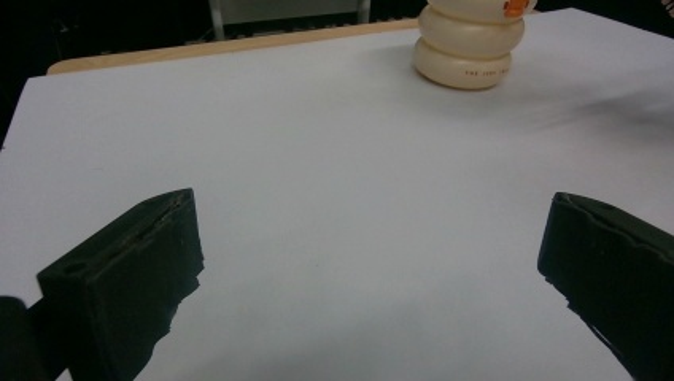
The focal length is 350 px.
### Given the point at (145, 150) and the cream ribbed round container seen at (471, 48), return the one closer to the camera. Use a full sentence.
In the depth comparison of the point at (145, 150) and the cream ribbed round container seen at (471, 48), the closer one is the point at (145, 150).

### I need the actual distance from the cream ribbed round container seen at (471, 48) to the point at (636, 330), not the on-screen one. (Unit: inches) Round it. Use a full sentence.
Measured point to point, the cream ribbed round container seen at (471, 48) and the point at (636, 330) are 12in apart.

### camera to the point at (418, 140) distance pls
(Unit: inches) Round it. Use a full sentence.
The distance between the lens and the point at (418, 140) is 11in.

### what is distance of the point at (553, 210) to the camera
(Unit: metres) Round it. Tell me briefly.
The point at (553, 210) is at a depth of 0.08m.

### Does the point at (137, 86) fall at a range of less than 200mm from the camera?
no

